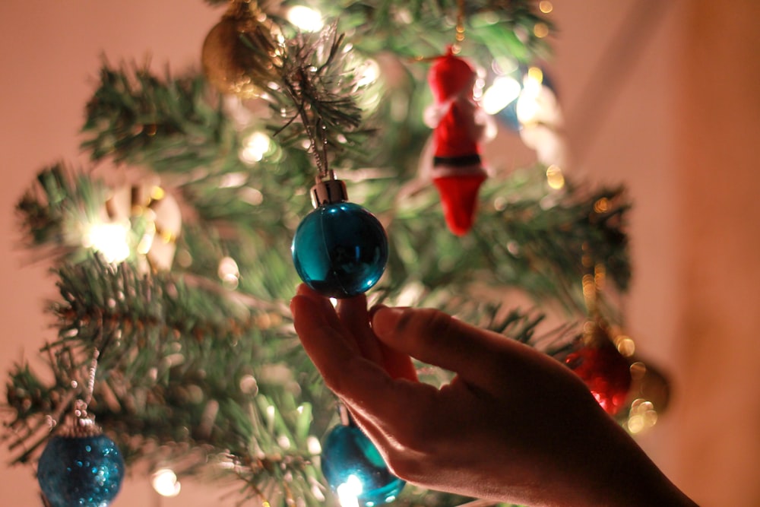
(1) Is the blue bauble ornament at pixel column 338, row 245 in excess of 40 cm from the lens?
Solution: No
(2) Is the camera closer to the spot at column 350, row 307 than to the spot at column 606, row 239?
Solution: Yes
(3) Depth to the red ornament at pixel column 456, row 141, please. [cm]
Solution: 44.2 cm
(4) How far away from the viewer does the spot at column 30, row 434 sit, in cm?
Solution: 39.0 cm
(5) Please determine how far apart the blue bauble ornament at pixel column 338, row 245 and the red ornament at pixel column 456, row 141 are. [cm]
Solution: 13.6 cm
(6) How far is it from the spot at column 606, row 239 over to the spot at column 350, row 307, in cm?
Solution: 19.6 cm
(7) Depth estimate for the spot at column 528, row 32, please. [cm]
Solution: 48.6 cm
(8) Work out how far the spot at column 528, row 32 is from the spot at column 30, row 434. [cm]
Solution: 33.1 cm
